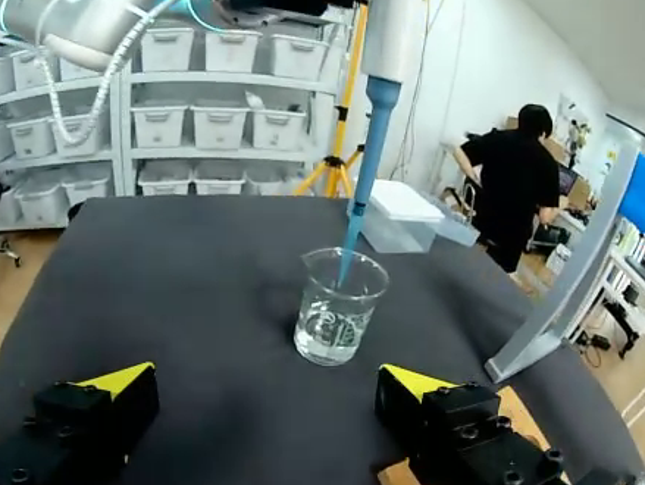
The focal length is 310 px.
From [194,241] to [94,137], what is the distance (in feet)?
4.659

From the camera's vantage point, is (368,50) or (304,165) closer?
(368,50)

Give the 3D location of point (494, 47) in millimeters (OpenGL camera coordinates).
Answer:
(1757, 1867, -2226)

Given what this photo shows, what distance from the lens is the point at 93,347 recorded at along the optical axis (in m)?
0.199

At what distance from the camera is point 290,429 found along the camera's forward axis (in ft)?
0.626

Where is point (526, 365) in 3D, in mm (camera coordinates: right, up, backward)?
(244, -133, -282)

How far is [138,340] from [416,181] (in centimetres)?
273.2

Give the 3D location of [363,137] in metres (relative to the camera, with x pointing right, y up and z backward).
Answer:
(0.330, 0.794, -2.259)

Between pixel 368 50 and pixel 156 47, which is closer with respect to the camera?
pixel 368 50

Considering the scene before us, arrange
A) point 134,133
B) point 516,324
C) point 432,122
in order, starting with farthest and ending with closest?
point 432,122 > point 134,133 > point 516,324

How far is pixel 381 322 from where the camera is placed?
31.2cm

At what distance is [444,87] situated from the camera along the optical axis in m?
2.304

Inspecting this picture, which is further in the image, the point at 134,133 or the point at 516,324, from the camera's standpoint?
the point at 134,133

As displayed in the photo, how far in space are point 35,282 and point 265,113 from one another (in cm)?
146.3

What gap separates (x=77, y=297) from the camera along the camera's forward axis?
238 millimetres

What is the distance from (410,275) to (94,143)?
163.0 cm

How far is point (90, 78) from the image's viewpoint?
3.519ft

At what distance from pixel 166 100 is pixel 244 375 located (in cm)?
181.8

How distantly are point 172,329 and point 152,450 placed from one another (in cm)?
11.7

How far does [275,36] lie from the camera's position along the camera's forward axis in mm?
1314

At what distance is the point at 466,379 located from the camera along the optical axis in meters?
0.260

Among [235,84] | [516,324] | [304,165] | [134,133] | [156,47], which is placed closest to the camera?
[516,324]

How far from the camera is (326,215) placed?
0.509 metres
